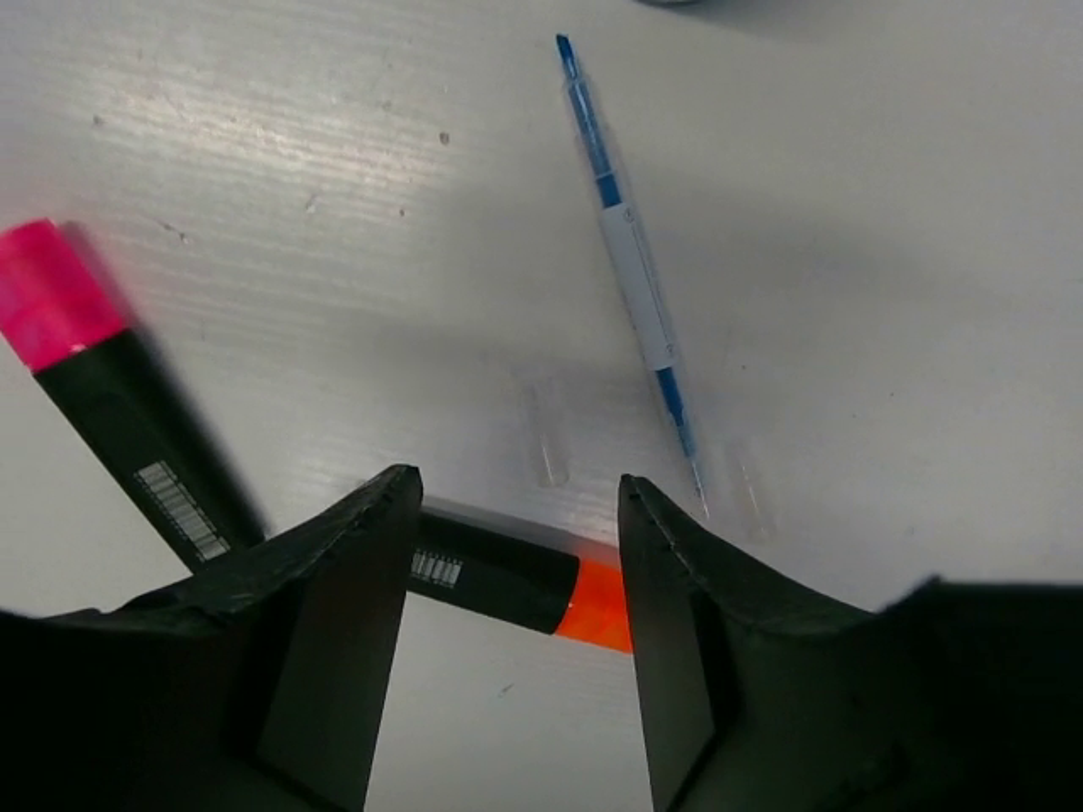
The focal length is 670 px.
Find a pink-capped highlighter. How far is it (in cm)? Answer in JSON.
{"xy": [61, 325], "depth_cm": 16.7}
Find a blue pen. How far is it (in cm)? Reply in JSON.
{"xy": [626, 244], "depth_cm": 18.7}
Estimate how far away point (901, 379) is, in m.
0.211
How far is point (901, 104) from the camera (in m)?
0.187
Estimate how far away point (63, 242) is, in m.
0.168
